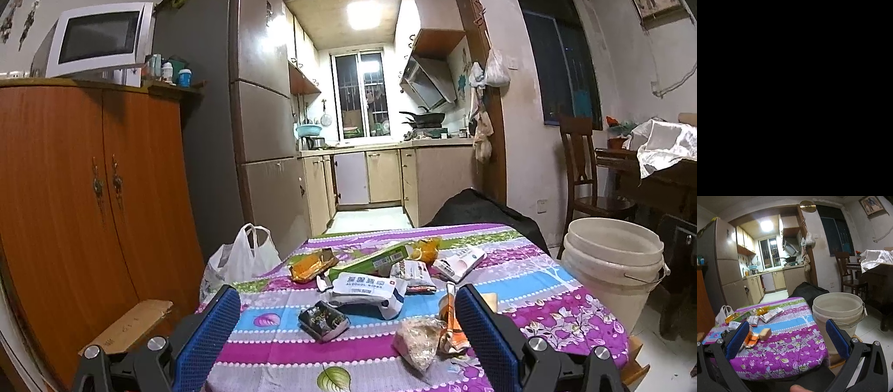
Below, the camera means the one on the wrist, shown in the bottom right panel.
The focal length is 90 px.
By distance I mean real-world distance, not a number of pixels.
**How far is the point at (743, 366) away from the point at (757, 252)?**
3.94 metres

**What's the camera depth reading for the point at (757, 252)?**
3.34 metres

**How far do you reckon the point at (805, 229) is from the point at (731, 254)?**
1.35 metres

